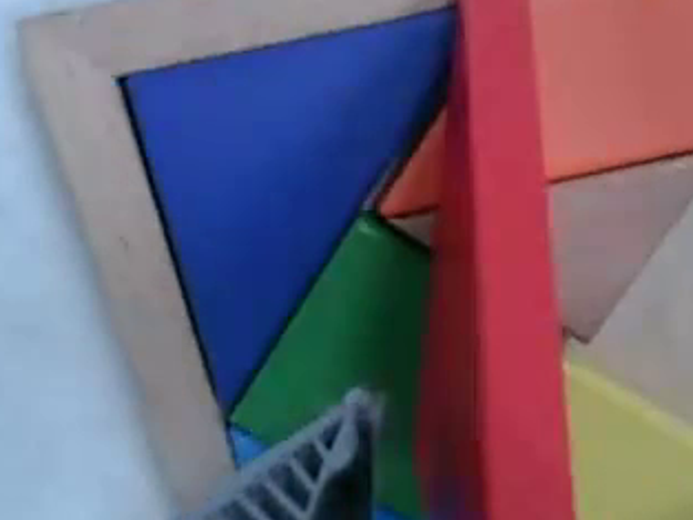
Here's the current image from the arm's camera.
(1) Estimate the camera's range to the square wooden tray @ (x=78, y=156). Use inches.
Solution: 5.3
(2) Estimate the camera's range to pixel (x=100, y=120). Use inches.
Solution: 5.3
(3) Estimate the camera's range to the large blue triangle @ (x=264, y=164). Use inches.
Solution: 5.3
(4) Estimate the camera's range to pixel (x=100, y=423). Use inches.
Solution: 5.9
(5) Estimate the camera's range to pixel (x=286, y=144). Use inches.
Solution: 5.2
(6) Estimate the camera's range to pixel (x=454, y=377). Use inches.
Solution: 4.5
